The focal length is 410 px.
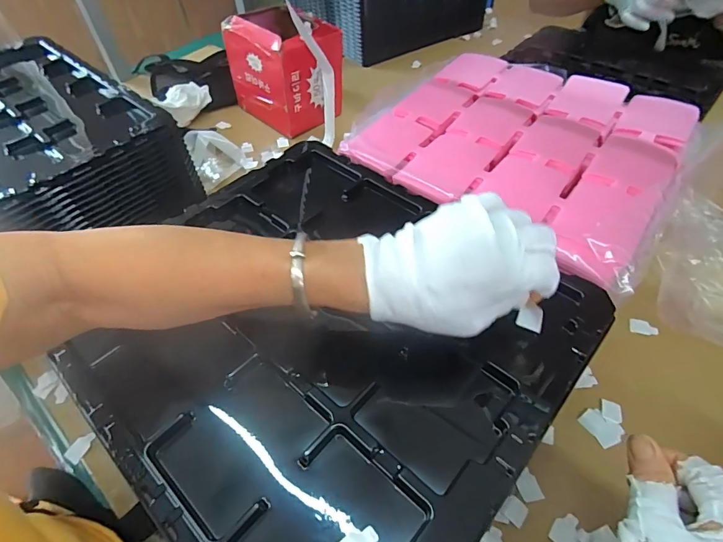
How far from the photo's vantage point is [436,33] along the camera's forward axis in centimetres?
98.5

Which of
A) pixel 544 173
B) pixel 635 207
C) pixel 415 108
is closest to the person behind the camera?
pixel 635 207

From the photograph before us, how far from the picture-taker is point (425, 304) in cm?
25.8

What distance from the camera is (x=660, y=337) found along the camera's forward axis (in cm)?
42.7

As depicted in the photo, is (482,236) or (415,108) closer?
(482,236)

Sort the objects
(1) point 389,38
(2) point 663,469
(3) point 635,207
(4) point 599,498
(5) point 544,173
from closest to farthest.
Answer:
(2) point 663,469 < (4) point 599,498 < (3) point 635,207 < (5) point 544,173 < (1) point 389,38

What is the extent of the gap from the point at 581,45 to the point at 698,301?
23.68 inches

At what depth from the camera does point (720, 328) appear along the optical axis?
0.42 meters

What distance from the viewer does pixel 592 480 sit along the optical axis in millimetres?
347

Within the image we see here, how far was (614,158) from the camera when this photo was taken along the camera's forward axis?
42.8 centimetres

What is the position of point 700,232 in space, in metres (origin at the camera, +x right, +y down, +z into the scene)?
(0.403, -0.046, 0.493)

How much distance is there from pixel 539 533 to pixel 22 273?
0.40 metres

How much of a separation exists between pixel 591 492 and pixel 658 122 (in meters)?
0.39

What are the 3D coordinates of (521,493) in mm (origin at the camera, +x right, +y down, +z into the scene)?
(133, 185, 345)

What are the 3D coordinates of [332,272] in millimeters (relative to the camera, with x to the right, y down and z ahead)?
(-19, 1, 264)

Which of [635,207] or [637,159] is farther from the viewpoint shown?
[637,159]

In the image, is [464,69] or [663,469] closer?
[663,469]

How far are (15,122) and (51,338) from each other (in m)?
0.37

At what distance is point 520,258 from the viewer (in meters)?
0.25

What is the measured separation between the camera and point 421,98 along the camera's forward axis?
20.62 inches

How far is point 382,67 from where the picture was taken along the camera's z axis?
832 mm

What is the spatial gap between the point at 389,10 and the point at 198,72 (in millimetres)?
455

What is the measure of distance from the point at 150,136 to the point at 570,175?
17.38 inches
